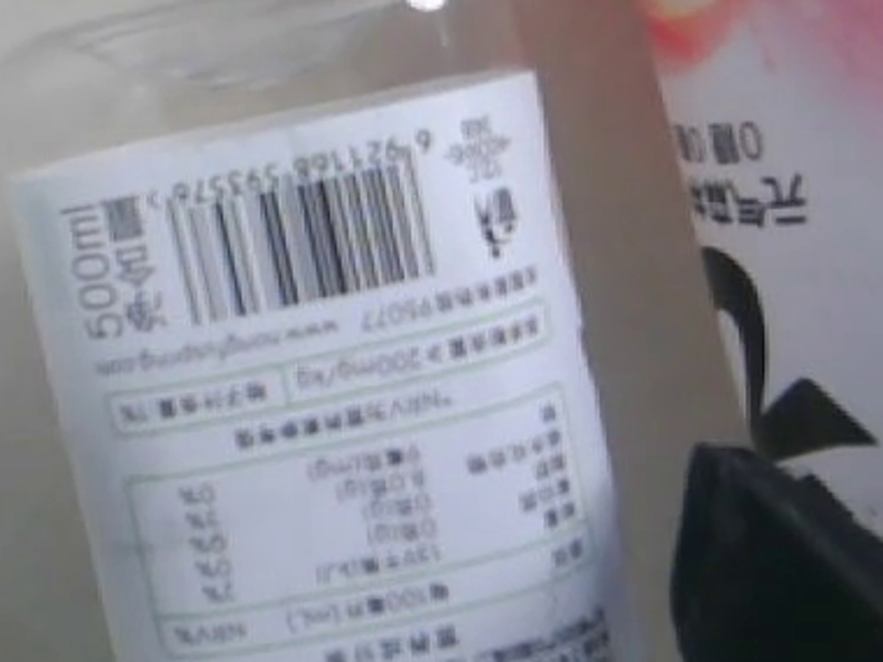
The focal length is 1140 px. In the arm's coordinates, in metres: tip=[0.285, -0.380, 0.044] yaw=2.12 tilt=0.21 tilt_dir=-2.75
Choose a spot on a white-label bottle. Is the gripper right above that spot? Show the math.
White-label bottle: pixel (359, 481)
Going straight down, the gripper lands at: (323, 521)
Error right in the picture: about 0.003 m
Error up in the picture: about 0.005 m
Picture right, in the arm's axes = (cos(yaw), sin(yaw)) = (cos(2.12), sin(2.12)) = (-0.522, 0.853)
Picture up, in the arm's axes = (-sin(yaw), cos(yaw)) = (-0.853, -0.522)
Move = error right * picture right + error up * picture up = 0.003 * (-0.522, 0.853) + 0.005 * (-0.853, -0.522) = (-0.006, 0.000) m
New position = tip + move = (0.285, -0.380) + (-0.006, 0.000) = (0.279, -0.380) m
Length of the move = sqrt((-0.006)^2 + 0.000^2) = 0.006 m
Lined up (within 0.02 m)? 0.006 < 0.02, so yes
